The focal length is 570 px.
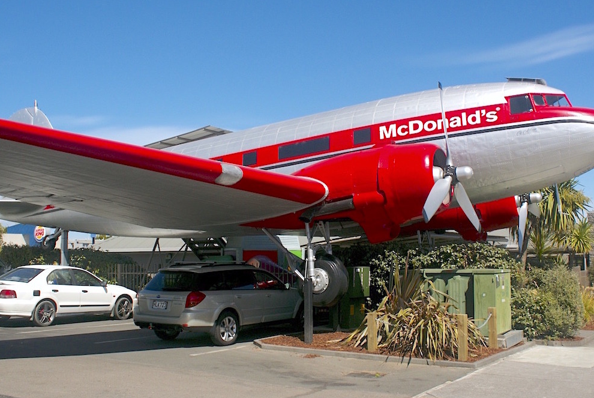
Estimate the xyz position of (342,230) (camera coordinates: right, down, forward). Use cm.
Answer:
(115, 80, 1452)

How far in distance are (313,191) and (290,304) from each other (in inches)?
133

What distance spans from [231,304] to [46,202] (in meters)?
4.43

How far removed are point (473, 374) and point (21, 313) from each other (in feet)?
37.1

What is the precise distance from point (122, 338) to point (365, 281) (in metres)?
5.90

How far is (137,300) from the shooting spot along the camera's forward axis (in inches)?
477

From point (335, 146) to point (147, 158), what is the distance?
5.54 meters

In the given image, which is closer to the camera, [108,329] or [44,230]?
[108,329]

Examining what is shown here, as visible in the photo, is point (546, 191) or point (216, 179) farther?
point (546, 191)

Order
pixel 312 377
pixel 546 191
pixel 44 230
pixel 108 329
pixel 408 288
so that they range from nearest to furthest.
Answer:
1. pixel 312 377
2. pixel 408 288
3. pixel 108 329
4. pixel 546 191
5. pixel 44 230

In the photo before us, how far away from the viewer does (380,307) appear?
11.4 meters

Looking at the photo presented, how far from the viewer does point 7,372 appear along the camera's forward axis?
8.90m

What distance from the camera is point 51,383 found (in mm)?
8093

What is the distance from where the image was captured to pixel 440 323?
1027cm

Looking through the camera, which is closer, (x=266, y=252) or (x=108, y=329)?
(x=108, y=329)

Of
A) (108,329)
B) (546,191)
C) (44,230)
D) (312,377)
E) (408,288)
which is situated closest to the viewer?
(312,377)

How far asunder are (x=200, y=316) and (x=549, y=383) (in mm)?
6369

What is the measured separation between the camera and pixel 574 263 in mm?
23659

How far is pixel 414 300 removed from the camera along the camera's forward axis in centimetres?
1091

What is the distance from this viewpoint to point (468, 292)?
1170 centimetres

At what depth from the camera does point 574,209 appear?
22174 mm

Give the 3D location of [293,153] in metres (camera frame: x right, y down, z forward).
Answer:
(-0.10, -1.12, 13.96)

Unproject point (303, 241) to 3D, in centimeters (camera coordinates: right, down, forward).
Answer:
(32, 199, 2690)
